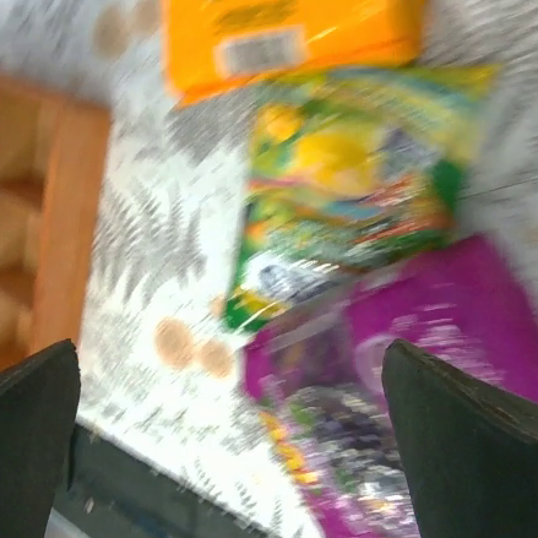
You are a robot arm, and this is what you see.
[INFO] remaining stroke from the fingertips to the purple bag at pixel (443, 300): 1.9 in.
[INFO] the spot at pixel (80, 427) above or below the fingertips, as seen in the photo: Below.
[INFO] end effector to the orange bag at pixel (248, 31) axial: 7.1 in.
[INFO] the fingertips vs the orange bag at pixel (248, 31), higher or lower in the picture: Lower.
